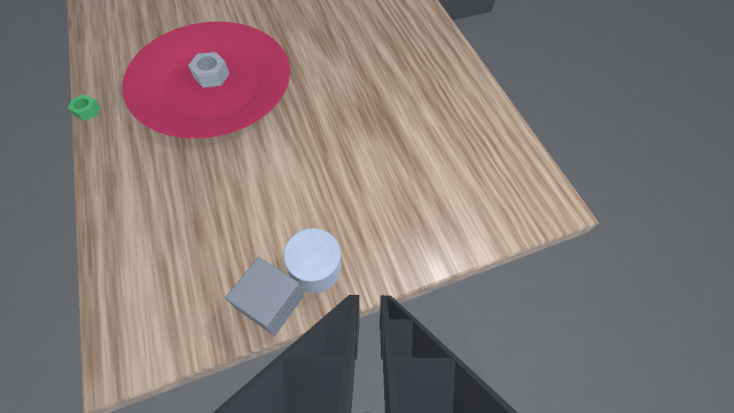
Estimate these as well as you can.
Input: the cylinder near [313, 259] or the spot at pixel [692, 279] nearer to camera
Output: the cylinder near [313, 259]
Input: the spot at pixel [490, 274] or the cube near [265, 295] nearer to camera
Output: the cube near [265, 295]
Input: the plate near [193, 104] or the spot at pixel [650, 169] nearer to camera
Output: the plate near [193, 104]
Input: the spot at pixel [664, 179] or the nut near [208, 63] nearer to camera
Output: the nut near [208, 63]
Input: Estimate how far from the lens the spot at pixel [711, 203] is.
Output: roughly 1.269 metres
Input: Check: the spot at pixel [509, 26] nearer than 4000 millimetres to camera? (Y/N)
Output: Y
